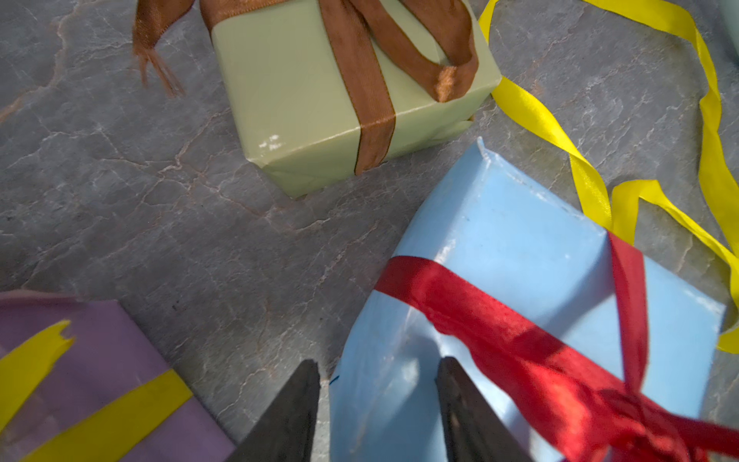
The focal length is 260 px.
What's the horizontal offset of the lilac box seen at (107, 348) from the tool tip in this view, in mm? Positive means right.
-127
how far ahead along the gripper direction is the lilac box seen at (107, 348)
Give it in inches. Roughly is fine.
1
